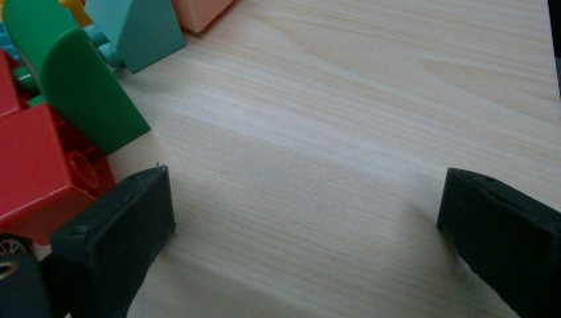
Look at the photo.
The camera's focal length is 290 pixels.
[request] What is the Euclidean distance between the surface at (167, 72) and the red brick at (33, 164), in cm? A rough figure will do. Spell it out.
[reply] Seven centimetres.
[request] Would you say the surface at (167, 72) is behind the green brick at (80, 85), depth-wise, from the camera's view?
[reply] Yes.
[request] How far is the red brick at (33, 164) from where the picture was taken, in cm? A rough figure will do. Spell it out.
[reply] Seven centimetres.
